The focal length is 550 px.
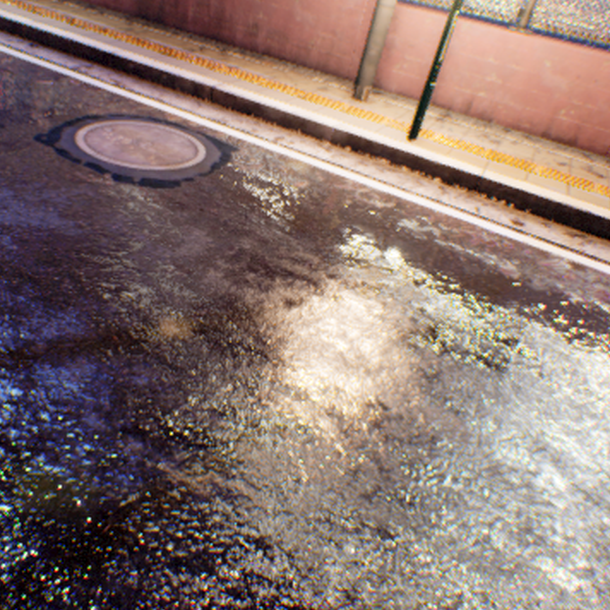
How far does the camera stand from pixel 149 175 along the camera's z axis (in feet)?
12.4

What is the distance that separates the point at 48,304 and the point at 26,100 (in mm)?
3023

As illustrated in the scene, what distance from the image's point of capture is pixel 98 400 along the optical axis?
2.09m

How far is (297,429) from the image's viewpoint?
7.37ft

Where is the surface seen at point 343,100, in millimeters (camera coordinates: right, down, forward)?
(426, -2335, 6029)

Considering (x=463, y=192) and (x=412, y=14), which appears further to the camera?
(x=412, y=14)

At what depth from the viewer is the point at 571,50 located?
5739 millimetres

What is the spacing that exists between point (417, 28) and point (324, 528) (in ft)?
19.4

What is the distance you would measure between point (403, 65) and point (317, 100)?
1397 mm

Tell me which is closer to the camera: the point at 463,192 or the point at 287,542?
the point at 287,542

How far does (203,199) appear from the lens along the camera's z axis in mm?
3679

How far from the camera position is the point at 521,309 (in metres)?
3.47

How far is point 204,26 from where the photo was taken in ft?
23.4

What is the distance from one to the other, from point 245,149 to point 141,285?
2324 mm

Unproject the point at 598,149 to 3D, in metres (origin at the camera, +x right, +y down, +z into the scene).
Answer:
(3.12, -1.71, 6.09)

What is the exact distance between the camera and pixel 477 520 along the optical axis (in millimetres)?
2136

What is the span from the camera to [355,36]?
6.46 m

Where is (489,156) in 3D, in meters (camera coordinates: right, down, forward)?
(1.73, -1.44, 5.29)

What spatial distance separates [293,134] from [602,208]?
2.73 meters

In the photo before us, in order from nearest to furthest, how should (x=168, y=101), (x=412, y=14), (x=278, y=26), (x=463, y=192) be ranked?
(x=463, y=192) < (x=168, y=101) < (x=412, y=14) < (x=278, y=26)

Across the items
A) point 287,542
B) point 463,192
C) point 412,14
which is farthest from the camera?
point 412,14

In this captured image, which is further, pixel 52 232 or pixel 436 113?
pixel 436 113

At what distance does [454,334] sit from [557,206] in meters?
2.25
